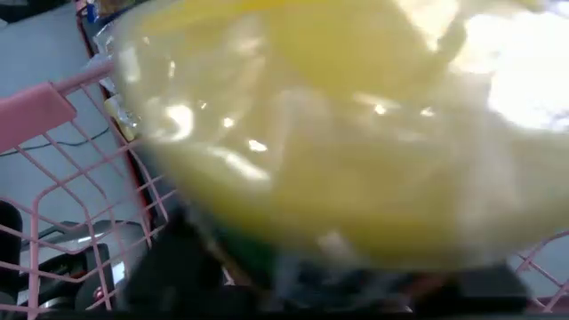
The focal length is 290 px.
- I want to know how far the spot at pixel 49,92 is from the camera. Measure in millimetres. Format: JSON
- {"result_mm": 199}
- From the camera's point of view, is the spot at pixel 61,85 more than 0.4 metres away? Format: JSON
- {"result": false}
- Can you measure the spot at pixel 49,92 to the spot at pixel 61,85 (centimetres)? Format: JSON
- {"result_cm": 1.0}
